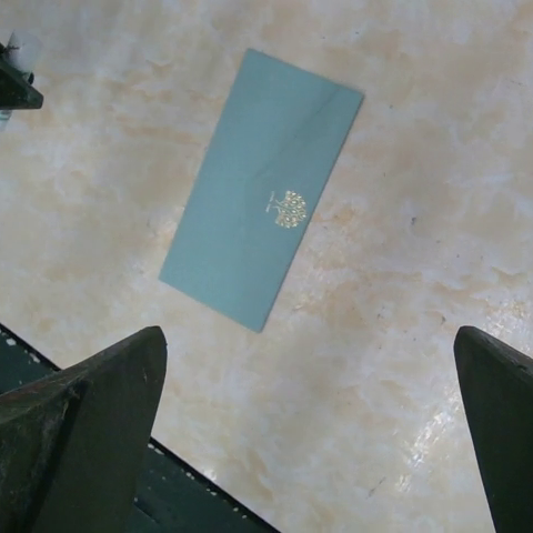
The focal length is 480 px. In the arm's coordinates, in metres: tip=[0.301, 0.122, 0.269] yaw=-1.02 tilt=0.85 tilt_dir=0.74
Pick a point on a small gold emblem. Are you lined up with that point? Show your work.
Small gold emblem: pixel (292, 205)
Going straight down, the gripper lands at: (381, 283)
Error right in the picture ≈ -0.076 m
Error up in the picture ≈ 0.065 m
Picture right, in the arm's axes = (cos(yaw), sin(yaw)) = (cos(-1.02), sin(-1.02)) = (0.523, -0.852)
Picture up, in the arm's axes = (-sin(yaw), cos(yaw)) = (0.852, 0.523)
Move = error right * picture right + error up * picture up = -0.076 * (0.523, -0.852) + 0.065 * (0.852, 0.523) = (0.016, 0.099) m
New position = tip + move = (0.301, 0.122) + (0.016, 0.099) = (0.317, 0.221) m
Distance to move = sqrt(0.016^2 + 0.099^2) = 0.100 m
Lined up (within 0.02 m)? 0.100 >= 0.02, so no
